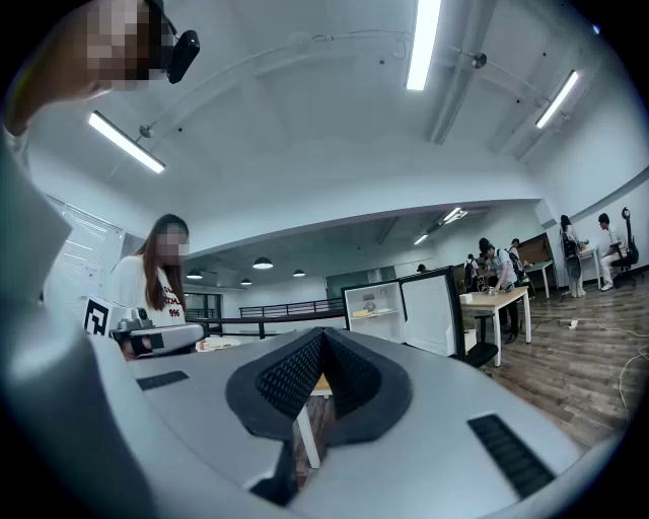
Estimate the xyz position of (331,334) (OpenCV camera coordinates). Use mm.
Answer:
(5, 55, 99)

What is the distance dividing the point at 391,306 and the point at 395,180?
6.167ft

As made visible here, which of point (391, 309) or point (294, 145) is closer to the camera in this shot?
point (391, 309)

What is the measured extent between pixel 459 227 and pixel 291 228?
5.485 metres

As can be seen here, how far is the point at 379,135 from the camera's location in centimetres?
224.0

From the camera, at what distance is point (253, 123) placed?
1.861 m

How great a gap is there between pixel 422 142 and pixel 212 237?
13.606 ft

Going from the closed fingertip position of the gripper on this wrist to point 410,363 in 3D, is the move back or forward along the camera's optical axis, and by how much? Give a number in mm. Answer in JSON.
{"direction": "back", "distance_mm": 49}

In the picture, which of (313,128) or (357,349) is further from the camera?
(313,128)

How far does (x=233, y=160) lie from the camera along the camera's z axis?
8.024ft

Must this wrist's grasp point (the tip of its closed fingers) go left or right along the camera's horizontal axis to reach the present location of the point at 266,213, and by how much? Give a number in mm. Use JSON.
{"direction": "left", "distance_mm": 892}

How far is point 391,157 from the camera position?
216.9 cm

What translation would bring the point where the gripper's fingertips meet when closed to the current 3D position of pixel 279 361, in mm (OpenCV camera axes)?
(-15, -1, -42)

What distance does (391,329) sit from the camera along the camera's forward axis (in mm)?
1098

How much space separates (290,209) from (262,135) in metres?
1.475

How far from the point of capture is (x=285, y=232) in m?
2.199

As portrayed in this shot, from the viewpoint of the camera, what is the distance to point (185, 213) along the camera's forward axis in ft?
8.398

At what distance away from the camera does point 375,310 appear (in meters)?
1.145

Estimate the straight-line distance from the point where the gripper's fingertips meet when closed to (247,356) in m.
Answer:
0.053

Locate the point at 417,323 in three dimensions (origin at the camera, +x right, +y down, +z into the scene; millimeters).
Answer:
(561, 417, 798)

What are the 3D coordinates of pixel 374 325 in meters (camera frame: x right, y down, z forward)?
(0.401, 0.566, 1.125)

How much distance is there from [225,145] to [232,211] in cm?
122.9

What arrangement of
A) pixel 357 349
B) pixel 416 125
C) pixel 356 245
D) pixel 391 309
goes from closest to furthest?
pixel 357 349
pixel 391 309
pixel 416 125
pixel 356 245

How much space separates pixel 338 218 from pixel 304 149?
1524 mm

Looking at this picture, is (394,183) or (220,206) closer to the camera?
(394,183)

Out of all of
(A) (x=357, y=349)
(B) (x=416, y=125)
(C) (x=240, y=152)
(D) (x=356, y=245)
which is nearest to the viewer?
(A) (x=357, y=349)

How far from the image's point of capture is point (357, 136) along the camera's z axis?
2278 mm
